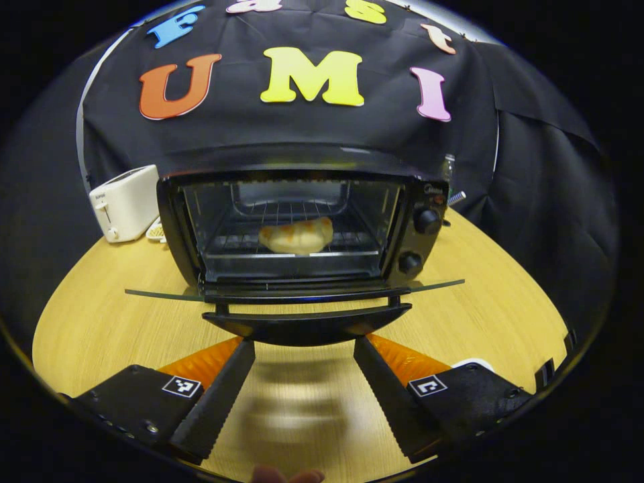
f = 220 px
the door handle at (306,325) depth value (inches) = 4.2
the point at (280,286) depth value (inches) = 9.8
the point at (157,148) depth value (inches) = 18.0
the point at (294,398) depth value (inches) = 5.8
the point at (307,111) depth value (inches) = 20.7
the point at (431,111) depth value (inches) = 22.0
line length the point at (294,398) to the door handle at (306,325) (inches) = 4.9
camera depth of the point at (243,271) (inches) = 9.7
